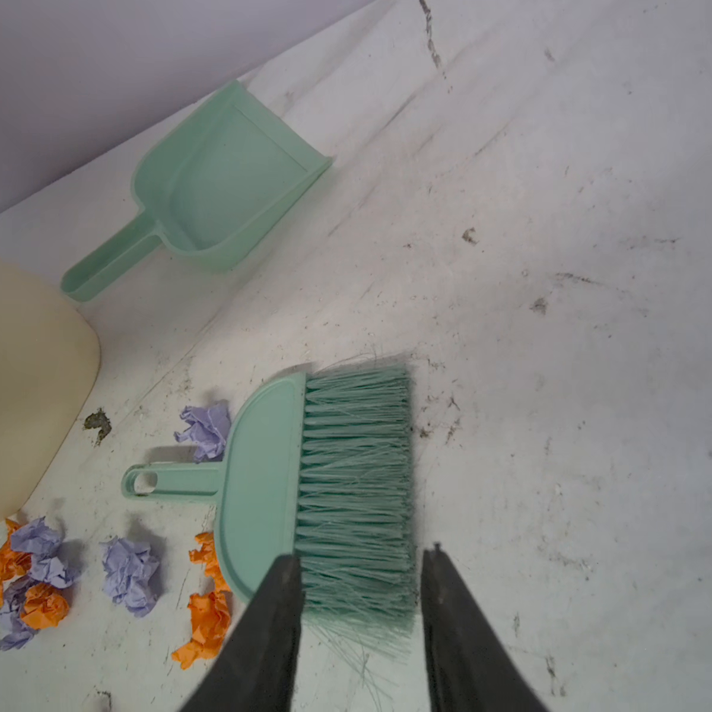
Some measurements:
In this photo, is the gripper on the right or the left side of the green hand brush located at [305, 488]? right
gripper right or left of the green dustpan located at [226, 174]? right
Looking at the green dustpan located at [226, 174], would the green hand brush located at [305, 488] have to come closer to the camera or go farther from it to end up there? farther
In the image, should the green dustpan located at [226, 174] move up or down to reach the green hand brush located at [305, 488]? down
